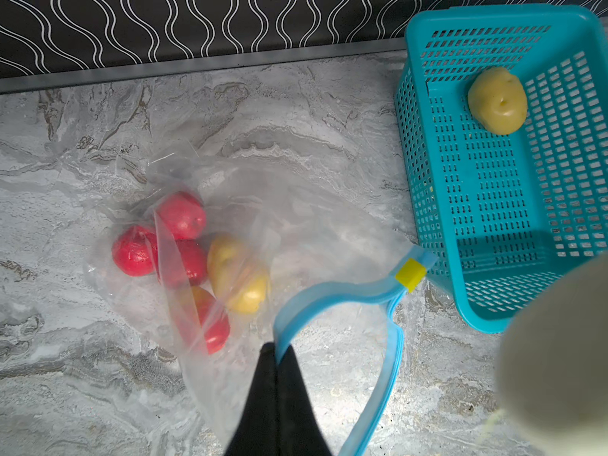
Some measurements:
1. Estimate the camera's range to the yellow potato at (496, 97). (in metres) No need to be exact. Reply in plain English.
The yellow potato at (496, 97) has a depth from the camera of 0.36 m.
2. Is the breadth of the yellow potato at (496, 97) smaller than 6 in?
yep
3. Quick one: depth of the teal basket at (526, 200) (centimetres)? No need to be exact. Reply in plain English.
The teal basket at (526, 200) appears at a camera distance of 39 cm.
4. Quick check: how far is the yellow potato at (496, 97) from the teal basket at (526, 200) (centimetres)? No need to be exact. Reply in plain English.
The yellow potato at (496, 97) and the teal basket at (526, 200) are 16 cm apart.
